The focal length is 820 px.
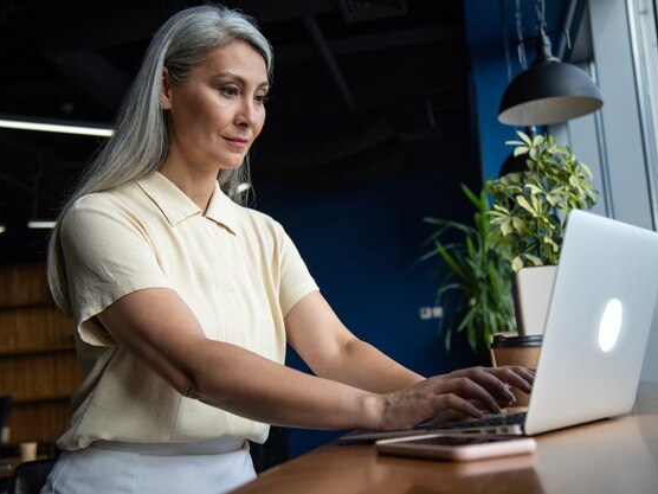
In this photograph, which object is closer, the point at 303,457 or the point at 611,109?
the point at 303,457

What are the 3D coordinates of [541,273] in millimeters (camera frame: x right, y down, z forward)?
(511, 63, 1981)

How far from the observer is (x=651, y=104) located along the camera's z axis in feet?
13.6

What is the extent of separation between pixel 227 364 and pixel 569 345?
0.50m

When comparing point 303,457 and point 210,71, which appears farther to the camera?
point 210,71

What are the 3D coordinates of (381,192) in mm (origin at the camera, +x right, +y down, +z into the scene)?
(633, -655, 9898)

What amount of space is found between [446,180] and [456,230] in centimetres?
64

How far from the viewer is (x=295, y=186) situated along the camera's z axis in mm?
10297

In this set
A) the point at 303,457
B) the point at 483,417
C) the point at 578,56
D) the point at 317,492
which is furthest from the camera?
the point at 578,56

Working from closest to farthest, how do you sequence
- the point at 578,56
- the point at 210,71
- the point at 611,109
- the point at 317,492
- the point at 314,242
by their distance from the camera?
1. the point at 317,492
2. the point at 210,71
3. the point at 611,109
4. the point at 578,56
5. the point at 314,242

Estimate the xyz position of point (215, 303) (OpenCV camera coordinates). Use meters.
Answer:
(-0.22, 0.11, 1.60)

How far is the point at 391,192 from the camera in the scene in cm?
987

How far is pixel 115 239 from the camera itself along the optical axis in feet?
4.77

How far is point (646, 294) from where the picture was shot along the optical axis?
1.38 meters

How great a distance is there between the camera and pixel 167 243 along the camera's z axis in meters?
1.60

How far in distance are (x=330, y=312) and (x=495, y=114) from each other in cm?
522

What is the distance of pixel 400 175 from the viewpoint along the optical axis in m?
9.87

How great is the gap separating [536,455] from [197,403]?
702 mm

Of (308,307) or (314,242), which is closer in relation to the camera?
(308,307)

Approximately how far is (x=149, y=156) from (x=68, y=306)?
0.34m

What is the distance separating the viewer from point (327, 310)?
1.90 metres

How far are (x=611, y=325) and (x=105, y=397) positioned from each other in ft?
2.85

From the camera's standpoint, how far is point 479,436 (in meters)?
1.05
